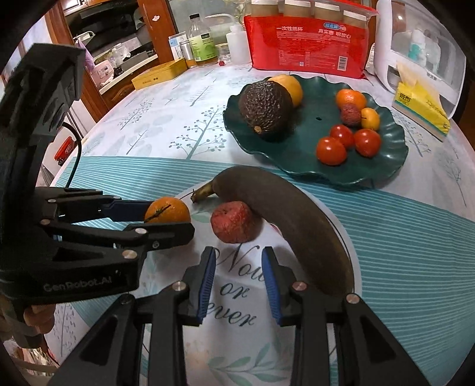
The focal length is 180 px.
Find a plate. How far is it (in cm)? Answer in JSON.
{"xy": [247, 342], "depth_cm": 10.1}
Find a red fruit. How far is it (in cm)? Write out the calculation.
Pixel: (234, 221)
Edges: (220, 239), (249, 207)
Size in the image = sqrt((249 - 220)**2 + (239 - 207)**2) = 43 px
Real size ~ 3.1 cm
Distance = focal length * real size / size in the image = 180 * 3.1 / 43 = 13.0 cm
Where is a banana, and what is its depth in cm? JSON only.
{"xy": [285, 213], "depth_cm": 11.8}
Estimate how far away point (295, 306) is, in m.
0.069
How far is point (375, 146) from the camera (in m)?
0.141
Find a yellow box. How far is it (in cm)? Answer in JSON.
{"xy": [159, 74], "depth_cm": 42.1}
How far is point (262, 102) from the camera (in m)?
0.158
